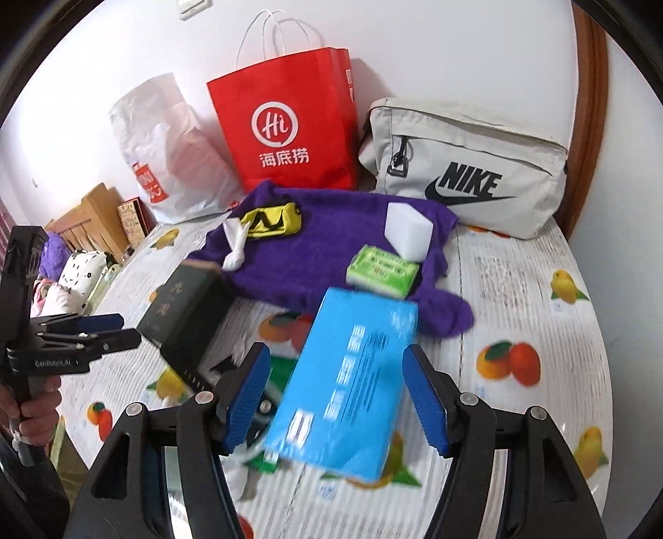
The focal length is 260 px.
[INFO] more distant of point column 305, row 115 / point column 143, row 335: point column 305, row 115
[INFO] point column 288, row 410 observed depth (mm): 171
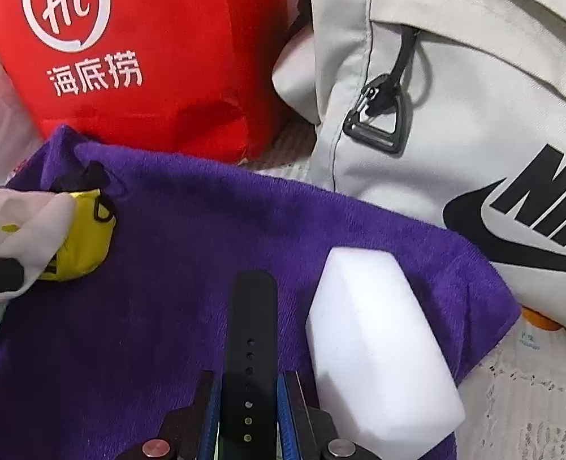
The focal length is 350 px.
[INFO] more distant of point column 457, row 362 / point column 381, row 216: point column 381, row 216
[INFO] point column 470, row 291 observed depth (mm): 148
